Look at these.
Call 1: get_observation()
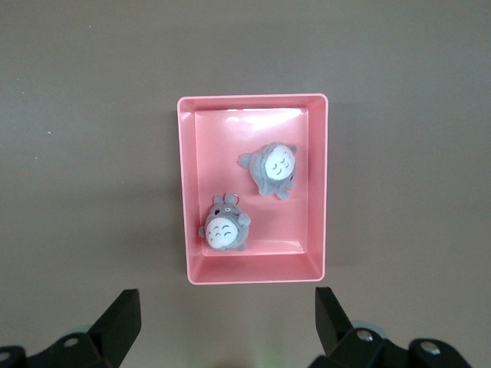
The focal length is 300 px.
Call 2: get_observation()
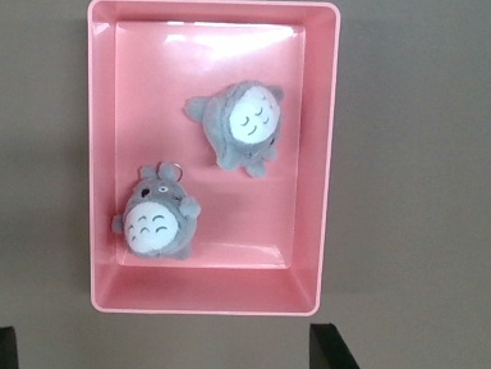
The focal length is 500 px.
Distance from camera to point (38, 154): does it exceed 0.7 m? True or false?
false
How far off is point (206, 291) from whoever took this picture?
0.571 m
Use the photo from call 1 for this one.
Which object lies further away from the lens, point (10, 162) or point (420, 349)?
point (10, 162)
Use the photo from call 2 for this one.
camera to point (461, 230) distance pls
0.647 m
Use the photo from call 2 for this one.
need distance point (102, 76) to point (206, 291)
0.266 m
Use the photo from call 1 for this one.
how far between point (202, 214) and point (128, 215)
0.149 m
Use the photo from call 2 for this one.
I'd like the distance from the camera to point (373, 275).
0.650 m
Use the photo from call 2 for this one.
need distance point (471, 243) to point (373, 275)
0.128 m
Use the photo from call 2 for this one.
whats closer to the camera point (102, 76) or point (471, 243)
point (102, 76)
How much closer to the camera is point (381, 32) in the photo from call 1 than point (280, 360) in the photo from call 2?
0.120 m
